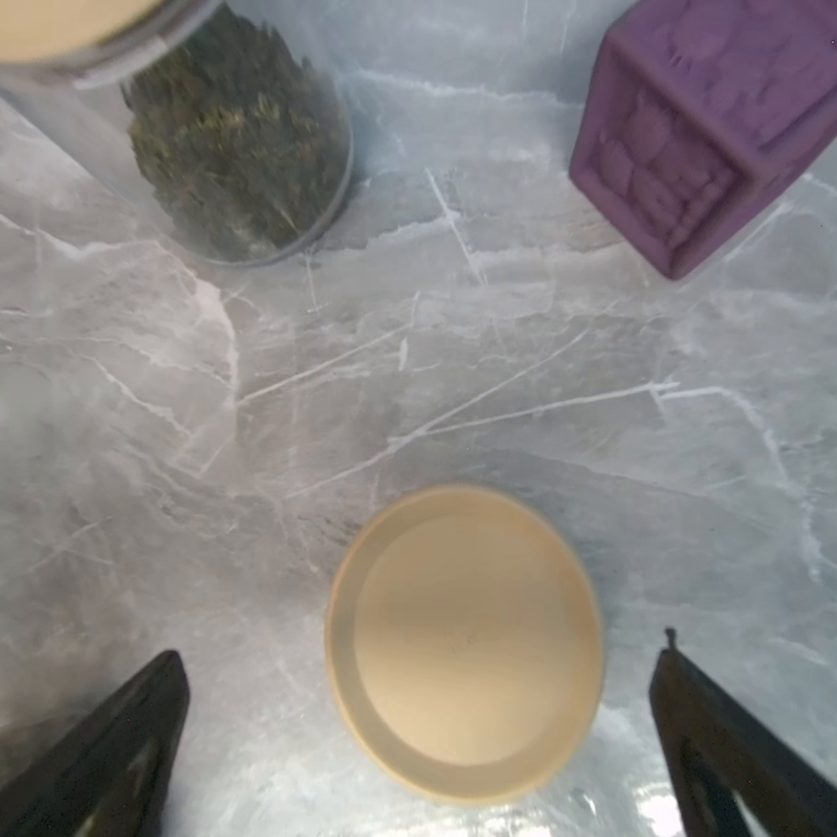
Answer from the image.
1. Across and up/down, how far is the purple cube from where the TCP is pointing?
right 7.8 cm, then up 10.3 cm
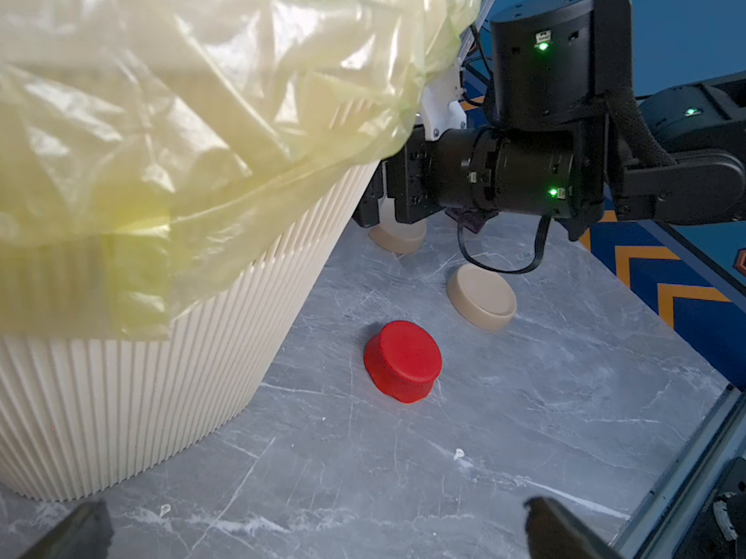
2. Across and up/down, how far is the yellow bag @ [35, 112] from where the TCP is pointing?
left 4.3 cm, then up 7.9 cm
